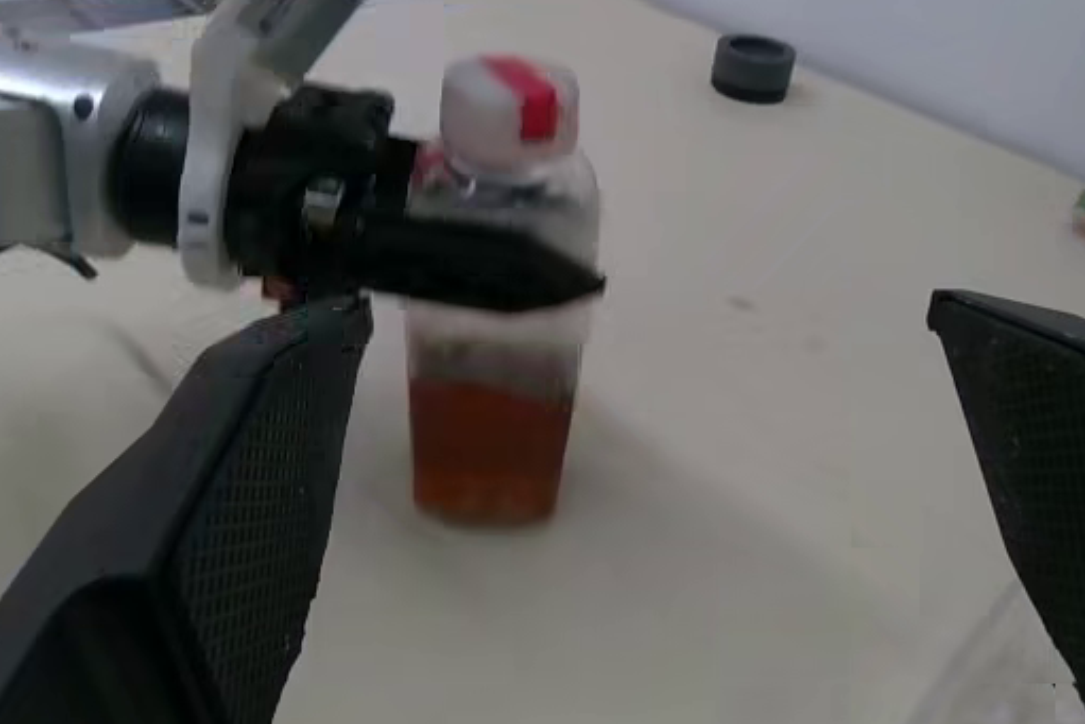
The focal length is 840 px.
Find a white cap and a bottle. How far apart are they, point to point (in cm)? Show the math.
White cap: pixel (510, 109), depth ≈ 21.4 cm
Bottle: pixel (491, 378), depth ≈ 25.0 cm
Offset in the image plane ≈ 7.6 cm
Depth offset = 25.0 − 21.4 = 3.6 cm
Straight-line distance = √(offset in the image plane² + depth offset²) = √(7.6² + 3.6²) = 8.4 cm
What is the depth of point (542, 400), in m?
0.26
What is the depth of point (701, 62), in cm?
71.6
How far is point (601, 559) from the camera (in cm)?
30.1
